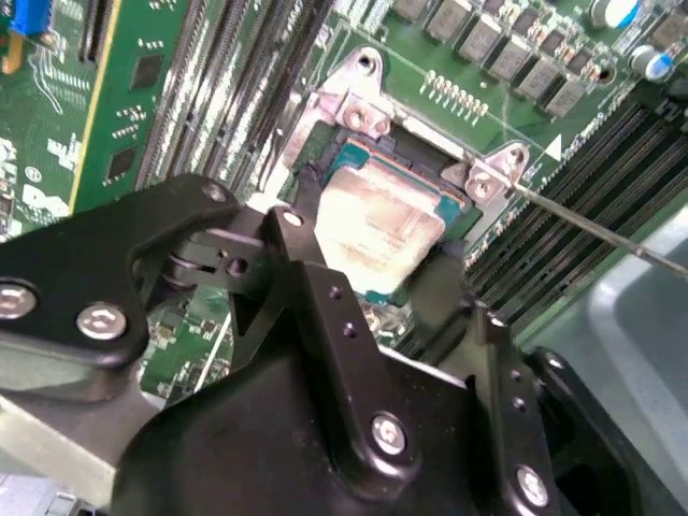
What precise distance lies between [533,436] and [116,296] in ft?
0.252

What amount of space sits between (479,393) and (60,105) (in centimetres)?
14.7

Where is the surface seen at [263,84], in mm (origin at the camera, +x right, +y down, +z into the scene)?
(-23, -51, 126)

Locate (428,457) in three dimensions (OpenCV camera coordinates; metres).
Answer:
(0.014, 0.034, 0.071)

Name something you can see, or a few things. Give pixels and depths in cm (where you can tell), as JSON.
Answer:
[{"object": "cpu", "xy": [376, 226], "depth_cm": 14.6}, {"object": "thin locking lever", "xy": [581, 225]}]

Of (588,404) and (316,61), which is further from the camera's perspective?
(316,61)

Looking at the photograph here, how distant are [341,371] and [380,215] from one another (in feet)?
0.272

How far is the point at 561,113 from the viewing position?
0.402ft

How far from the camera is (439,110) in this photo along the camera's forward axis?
0.130 metres

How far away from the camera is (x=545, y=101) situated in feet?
0.403

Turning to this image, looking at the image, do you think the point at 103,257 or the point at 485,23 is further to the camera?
the point at 485,23

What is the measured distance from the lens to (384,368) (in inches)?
2.89

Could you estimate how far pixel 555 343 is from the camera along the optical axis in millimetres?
173

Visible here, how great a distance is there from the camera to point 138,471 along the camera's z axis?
0.053m

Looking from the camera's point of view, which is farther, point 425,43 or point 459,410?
point 425,43

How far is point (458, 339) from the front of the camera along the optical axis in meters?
0.115

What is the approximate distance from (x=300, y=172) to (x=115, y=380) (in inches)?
3.60

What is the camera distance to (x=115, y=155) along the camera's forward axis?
0.120m
